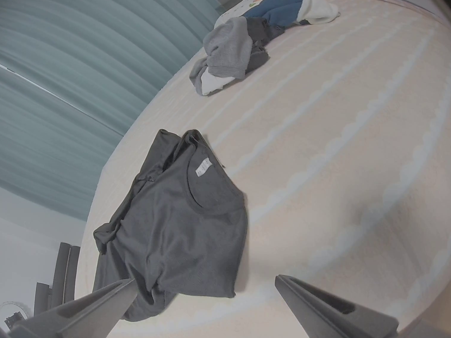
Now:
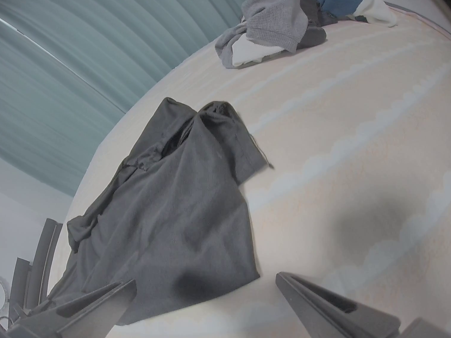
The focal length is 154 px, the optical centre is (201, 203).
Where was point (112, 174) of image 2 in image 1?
[128, 188]
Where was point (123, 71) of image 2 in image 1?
[114, 98]
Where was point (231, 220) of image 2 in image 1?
[204, 197]
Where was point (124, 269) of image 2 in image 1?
[148, 244]
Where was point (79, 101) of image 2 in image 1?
[78, 130]
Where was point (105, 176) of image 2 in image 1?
[119, 192]
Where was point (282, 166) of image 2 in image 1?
[228, 164]
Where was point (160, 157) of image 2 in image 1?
[162, 170]
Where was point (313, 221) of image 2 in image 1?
[241, 188]
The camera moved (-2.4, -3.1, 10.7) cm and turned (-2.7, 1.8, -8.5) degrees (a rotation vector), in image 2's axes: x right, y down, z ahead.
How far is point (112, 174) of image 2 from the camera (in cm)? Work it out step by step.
In image 1: (128, 188)
Lens distortion: too large to triangulate
Depth: about 38.4 cm
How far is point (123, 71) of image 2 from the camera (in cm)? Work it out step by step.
In image 1: (114, 98)
Lens distortion: too large to triangulate
Depth: about 97.3 cm
